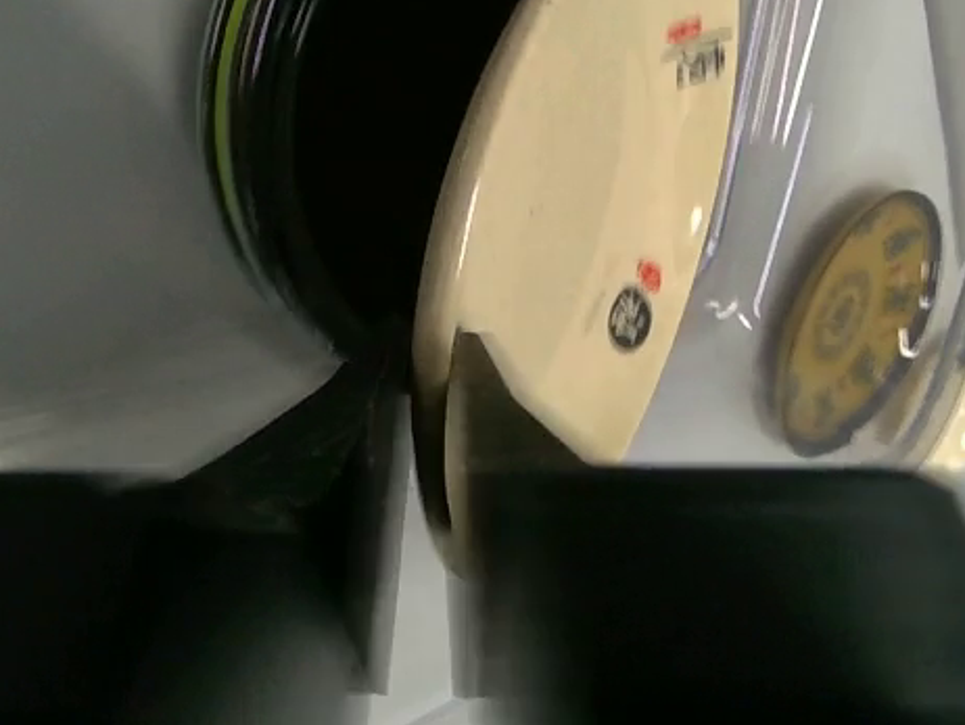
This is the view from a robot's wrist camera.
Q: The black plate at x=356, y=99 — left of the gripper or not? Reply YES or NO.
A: YES
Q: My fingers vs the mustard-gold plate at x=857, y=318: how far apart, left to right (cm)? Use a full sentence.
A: In the left-right direction, the mustard-gold plate at x=857, y=318 is displaced from the claw by 22.3 cm right.
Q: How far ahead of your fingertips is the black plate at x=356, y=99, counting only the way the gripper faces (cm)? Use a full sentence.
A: The gripper's remaining advance to be level with the black plate at x=356, y=99 is 6.1 cm.
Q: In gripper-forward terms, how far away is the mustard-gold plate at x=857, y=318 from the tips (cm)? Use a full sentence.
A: Measured along the approach axis, the fingertips are short of the mustard-gold plate at x=857, y=318 by 17.7 cm.
